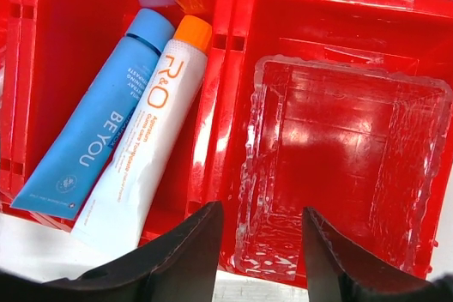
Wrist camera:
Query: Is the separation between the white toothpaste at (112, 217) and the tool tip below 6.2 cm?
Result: no
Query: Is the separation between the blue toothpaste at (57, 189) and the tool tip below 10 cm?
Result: no
